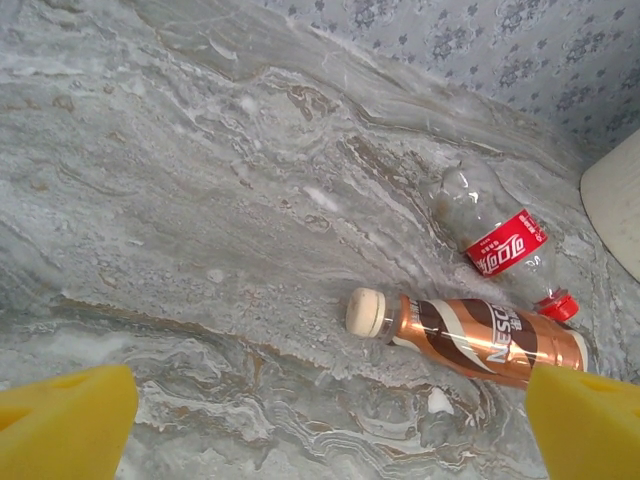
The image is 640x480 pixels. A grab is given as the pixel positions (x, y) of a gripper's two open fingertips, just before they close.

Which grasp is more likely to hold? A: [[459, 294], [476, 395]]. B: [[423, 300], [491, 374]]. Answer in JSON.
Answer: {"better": "A", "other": "finger_hits_object"}

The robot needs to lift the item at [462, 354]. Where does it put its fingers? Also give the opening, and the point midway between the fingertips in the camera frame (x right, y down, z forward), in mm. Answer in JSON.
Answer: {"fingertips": [[454, 294], [460, 386]], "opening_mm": 68, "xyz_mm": [93, 68, 274]}

